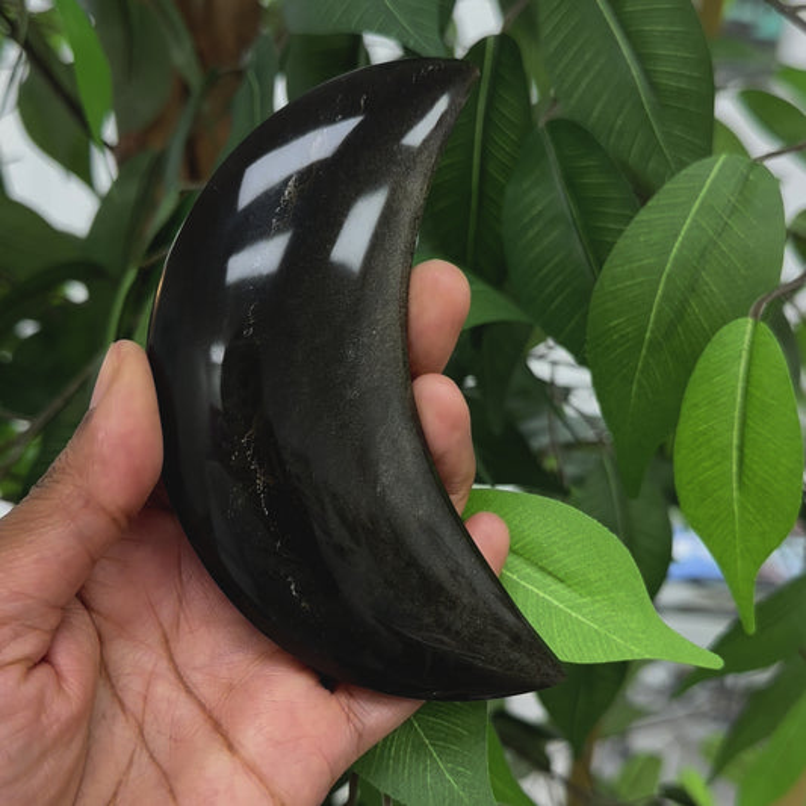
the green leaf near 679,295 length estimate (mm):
79
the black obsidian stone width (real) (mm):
54
